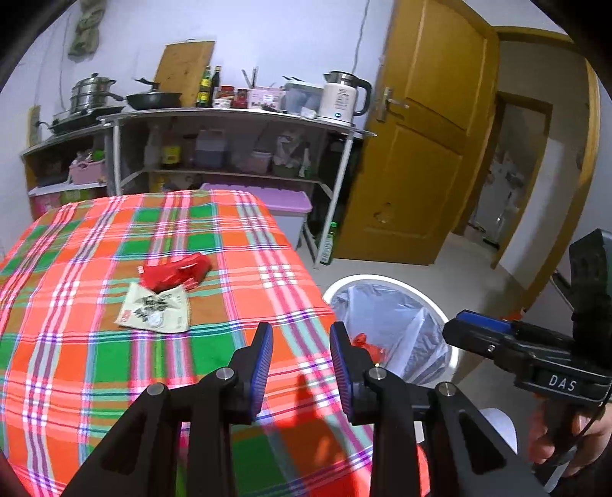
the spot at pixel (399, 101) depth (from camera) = 850 millimeters
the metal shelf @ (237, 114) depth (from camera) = 742 millimeters
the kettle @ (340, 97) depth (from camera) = 733 millimeters
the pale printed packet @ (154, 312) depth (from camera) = 208 millimeters
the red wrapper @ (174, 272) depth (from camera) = 239 millimeters
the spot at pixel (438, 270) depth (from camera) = 1542 millimeters
